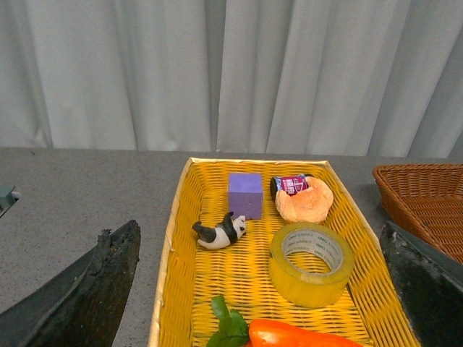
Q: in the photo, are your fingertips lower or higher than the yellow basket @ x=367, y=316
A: Higher
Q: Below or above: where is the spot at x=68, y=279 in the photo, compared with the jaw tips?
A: Below
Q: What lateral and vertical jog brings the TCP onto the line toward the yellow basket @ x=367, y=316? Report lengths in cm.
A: Right 15.8 centimeters, then down 25.8 centimeters
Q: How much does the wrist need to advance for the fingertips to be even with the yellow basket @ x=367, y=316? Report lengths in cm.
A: 14.2 centimeters
